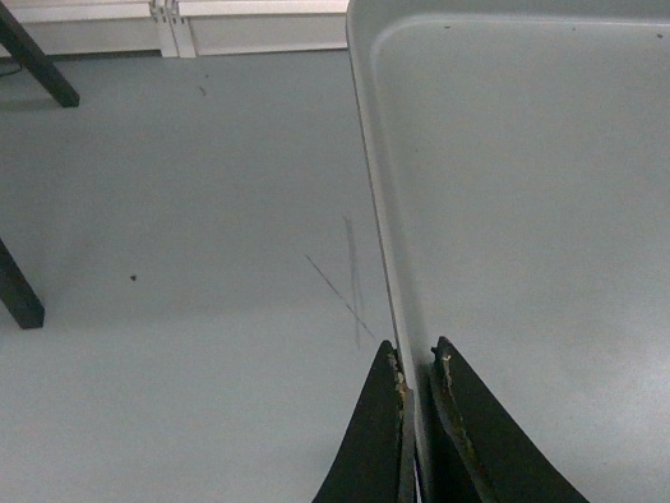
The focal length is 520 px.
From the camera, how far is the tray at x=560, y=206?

124mm.

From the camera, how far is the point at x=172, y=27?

1256mm.

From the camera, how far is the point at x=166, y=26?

1257mm.

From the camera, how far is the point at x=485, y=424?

74mm.

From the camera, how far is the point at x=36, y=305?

959mm.

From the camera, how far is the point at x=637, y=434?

104mm.

